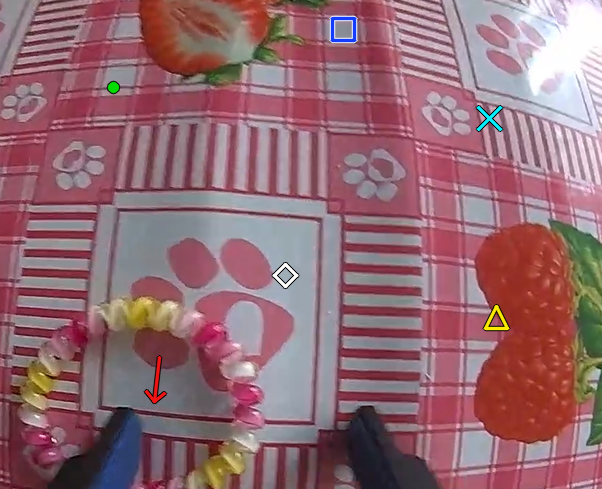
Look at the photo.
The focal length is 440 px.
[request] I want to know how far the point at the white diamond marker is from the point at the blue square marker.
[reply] 10.0 centimeters
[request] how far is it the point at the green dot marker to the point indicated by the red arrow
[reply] 10.8 centimeters
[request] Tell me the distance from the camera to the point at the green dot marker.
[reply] 14.1 centimeters
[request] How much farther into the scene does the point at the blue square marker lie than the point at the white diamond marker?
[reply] 2.8 centimeters
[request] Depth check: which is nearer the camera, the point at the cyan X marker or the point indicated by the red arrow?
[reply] The point indicated by the red arrow
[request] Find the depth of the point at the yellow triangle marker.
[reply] 13.4 centimeters
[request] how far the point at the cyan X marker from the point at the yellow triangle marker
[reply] 7.5 centimeters
